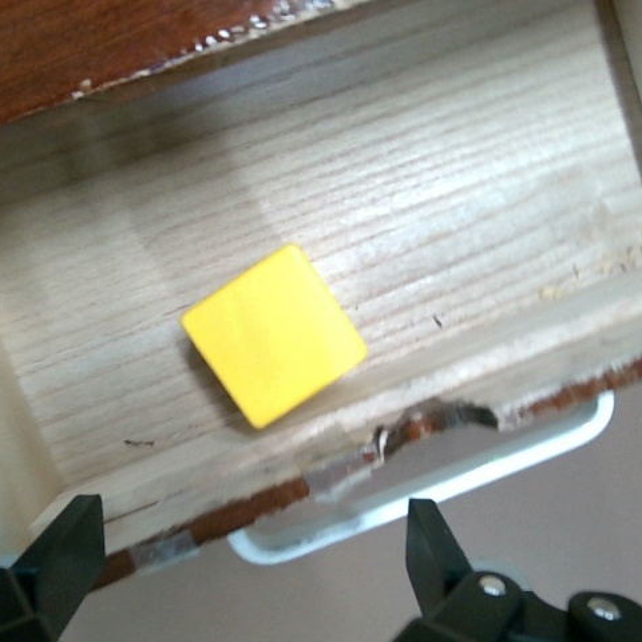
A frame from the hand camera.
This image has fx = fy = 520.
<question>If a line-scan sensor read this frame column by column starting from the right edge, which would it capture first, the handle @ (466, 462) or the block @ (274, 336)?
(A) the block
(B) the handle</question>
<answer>(B)</answer>
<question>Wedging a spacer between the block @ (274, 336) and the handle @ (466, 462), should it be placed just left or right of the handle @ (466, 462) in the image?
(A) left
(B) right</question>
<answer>(A)</answer>
